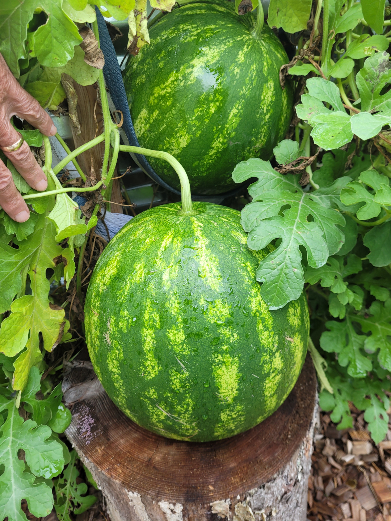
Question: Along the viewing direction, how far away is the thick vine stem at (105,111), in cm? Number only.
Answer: 51.7

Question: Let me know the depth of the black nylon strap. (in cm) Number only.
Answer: 55.9

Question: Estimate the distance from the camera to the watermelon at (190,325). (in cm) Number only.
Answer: 44.9

